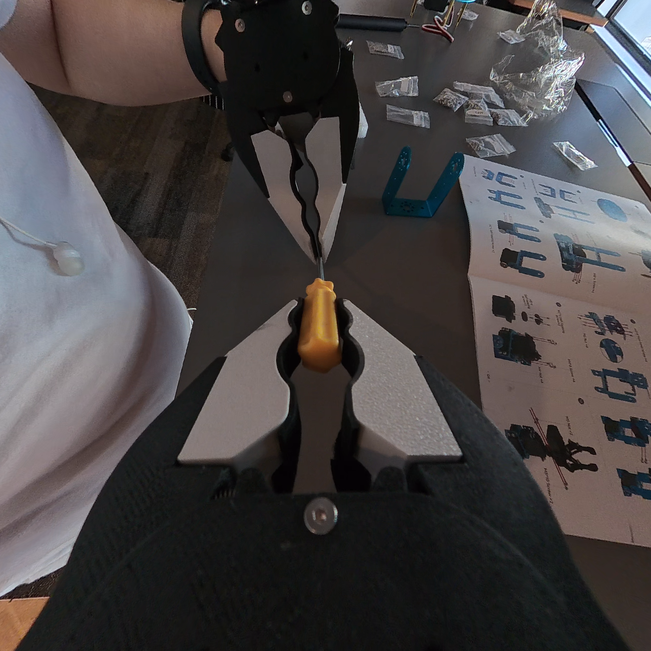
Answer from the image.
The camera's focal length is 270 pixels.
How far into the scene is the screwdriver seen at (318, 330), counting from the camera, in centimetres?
10.2 centimetres.
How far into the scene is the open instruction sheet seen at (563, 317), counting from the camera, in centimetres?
27.1 centimetres.
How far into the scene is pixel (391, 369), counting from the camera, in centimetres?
8.9 centimetres.
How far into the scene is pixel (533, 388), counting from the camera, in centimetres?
23.6 centimetres.
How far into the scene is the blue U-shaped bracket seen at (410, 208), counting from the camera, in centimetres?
30.2 centimetres.
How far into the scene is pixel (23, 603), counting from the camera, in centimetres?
85.8 centimetres.
